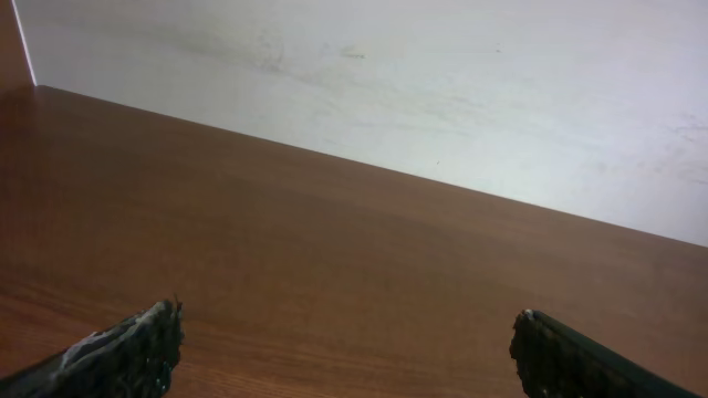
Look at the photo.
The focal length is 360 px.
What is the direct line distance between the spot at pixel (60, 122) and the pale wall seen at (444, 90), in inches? 22.4in.
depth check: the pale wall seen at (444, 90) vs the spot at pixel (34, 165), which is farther The pale wall seen at (444, 90).
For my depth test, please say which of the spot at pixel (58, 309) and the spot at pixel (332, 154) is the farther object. The spot at pixel (332, 154).
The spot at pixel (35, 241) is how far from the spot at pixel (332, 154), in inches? 16.2in.
